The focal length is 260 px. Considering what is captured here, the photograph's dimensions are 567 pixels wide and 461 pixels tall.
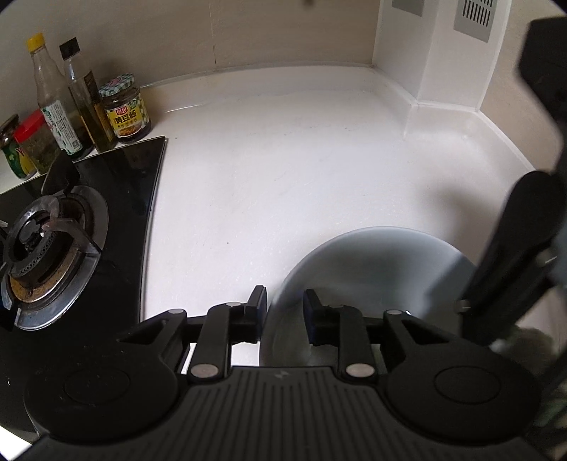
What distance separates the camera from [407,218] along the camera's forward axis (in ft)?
0.855

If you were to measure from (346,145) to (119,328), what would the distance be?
1.088 ft

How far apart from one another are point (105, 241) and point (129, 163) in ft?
0.425

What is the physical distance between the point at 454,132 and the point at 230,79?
0.385 metres

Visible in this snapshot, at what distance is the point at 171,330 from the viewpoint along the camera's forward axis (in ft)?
0.256

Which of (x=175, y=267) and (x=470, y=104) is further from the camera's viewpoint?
(x=470, y=104)

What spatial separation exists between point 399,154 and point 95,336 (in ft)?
1.334

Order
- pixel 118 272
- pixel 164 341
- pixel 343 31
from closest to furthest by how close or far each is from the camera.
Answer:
pixel 164 341, pixel 118 272, pixel 343 31

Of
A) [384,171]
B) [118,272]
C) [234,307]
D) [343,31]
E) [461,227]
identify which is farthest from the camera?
[343,31]

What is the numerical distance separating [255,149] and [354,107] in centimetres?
19.5

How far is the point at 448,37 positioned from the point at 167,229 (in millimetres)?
426

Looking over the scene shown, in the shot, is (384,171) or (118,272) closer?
(118,272)

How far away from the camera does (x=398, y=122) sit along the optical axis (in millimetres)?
362

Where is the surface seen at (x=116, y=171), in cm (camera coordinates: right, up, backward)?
(-22.9, 8.3, -30.2)

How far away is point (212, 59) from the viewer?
351 millimetres

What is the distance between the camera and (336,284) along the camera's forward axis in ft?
0.564

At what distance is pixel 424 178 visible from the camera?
29.8cm

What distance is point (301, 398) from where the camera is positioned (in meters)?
0.050

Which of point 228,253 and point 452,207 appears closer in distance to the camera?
point 228,253

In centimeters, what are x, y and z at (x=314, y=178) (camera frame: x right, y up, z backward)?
(3.3, 6.1, -29.3)

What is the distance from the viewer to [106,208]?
260mm

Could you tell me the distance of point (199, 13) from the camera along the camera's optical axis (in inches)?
10.97

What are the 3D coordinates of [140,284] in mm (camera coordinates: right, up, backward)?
(-131, -48, -213)
